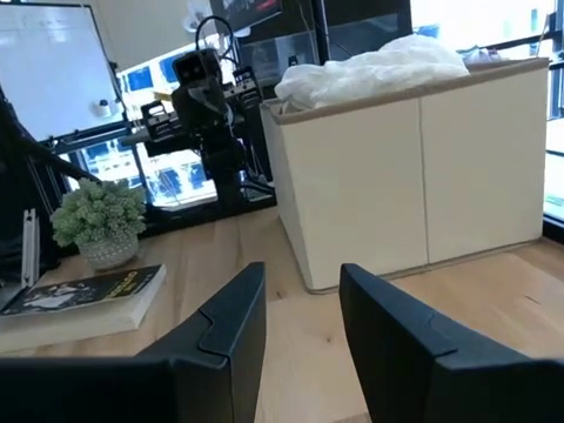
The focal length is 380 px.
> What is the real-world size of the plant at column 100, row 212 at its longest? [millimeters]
144 millimeters.
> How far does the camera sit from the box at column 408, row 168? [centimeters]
43.0 centimeters.
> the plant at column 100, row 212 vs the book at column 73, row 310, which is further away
The plant.
